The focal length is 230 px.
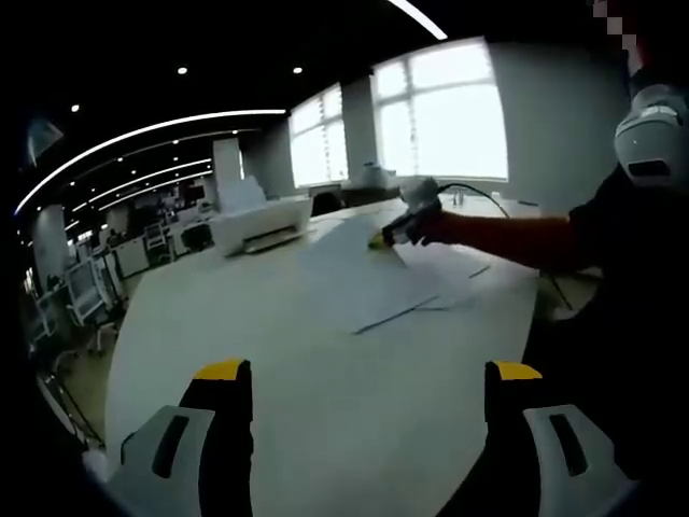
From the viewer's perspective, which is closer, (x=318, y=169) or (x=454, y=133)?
(x=454, y=133)

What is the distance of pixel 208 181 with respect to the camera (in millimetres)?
5177

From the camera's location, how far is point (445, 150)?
233.3 centimetres

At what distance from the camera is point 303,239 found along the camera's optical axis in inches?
35.44

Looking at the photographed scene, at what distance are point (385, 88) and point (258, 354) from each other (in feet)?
11.166

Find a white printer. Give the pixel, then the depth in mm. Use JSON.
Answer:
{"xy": [257, 225], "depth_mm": 821}

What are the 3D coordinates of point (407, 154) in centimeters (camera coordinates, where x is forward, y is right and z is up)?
(269.2, 58.5, 136.9)

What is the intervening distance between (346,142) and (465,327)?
140.52 inches

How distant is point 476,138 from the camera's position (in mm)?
2018

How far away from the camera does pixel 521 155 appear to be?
1720 mm

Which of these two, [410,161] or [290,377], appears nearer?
[290,377]

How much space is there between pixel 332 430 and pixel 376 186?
2.623 metres

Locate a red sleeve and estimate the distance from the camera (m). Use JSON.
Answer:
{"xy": [501, 236], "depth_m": 0.390}

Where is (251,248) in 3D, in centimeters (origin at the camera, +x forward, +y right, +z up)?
(79.9, -42.7, 4.5)

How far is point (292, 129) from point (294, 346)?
5055 millimetres

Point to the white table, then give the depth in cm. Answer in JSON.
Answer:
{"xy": [322, 430], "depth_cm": 17.5}

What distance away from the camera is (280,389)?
22.7 centimetres

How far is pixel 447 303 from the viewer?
367 millimetres

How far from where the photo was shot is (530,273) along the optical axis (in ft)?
1.357

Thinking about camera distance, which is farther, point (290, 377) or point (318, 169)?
point (318, 169)
